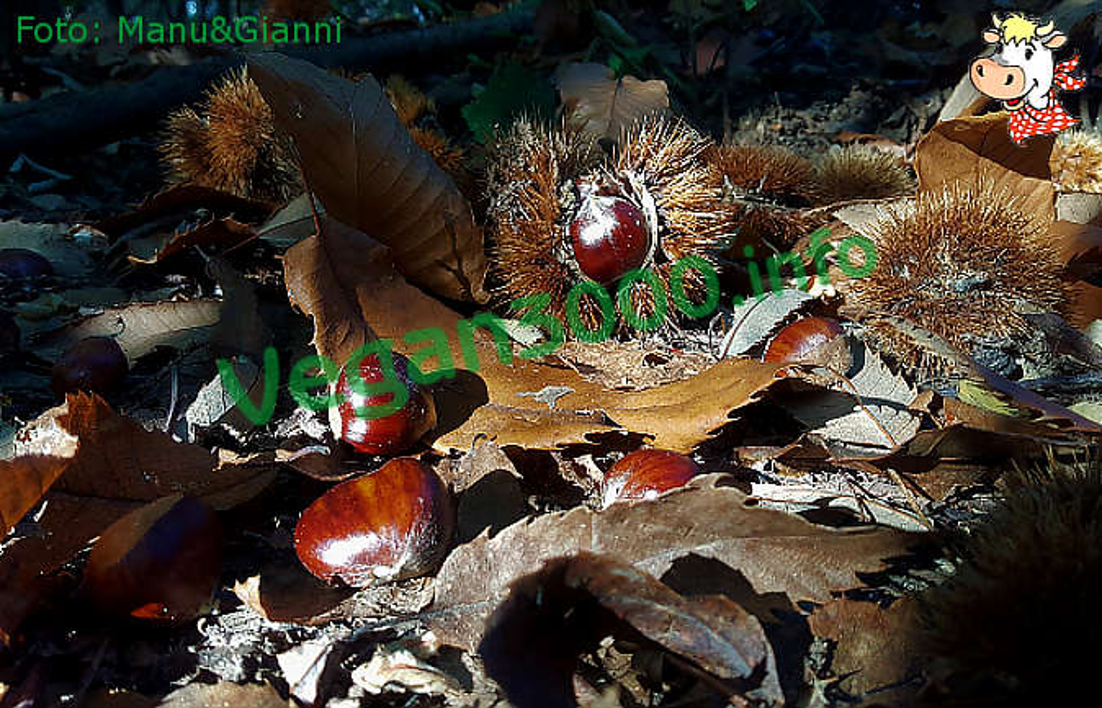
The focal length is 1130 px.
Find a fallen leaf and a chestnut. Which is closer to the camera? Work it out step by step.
Fallen leaf: pixel (491, 381), depth ≈ 26.9 cm
Chestnut: pixel (378, 525), depth ≈ 22.0 cm
Comparison: 22.0 < 26.9
Closer: chestnut
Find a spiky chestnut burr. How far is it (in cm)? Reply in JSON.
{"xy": [612, 197], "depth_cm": 30.1}
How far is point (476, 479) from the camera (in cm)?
23.8
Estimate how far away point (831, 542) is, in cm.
20.6
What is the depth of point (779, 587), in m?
0.205
